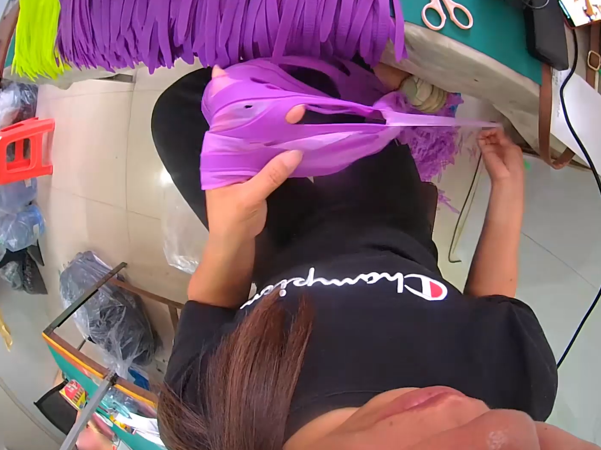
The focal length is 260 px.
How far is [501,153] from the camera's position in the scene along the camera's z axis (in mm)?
311

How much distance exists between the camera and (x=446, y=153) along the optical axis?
89.9cm

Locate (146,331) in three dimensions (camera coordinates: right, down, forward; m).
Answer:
(-0.992, 0.680, 1.371)

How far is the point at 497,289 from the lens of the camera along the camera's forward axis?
12.64 inches

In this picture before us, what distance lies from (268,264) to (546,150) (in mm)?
430

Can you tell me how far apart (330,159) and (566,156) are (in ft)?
1.292

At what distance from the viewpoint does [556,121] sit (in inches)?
8.44

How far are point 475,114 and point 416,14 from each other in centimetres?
98.7

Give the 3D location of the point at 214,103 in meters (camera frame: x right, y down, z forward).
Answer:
(-0.072, -0.099, 0.190)

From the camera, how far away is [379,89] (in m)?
0.379

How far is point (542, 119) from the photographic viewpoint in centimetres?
21.4

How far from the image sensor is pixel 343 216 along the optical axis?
41.3 cm

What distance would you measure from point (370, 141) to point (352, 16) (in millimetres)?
142

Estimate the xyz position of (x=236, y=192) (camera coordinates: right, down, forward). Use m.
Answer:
(-0.053, -0.027, 0.211)

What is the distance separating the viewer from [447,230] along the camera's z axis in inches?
41.37

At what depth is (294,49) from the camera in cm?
24.7
